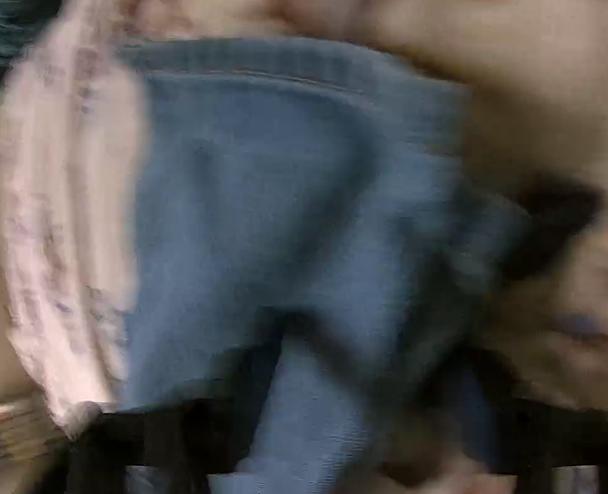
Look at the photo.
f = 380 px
Compute the depth of point (291, 107) in camera coordinates. Measure in centimetres. Answer: 12.8 centimeters
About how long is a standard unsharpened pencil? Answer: A standard unsharpened pencil is about 19 centimetres long.
Order point (461, 245) and the pants @ (270, 168) by distance to the camera: which is closest? Answer: point (461, 245)
Report the depth value at point (240, 148). Measure in centimetres. Answer: 14.7 centimeters
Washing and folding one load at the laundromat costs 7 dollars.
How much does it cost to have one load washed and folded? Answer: It costs 7 dollars.
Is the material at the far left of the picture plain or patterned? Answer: Patterned
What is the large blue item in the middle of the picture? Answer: Denim pants
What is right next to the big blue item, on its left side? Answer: A pale pink cloth
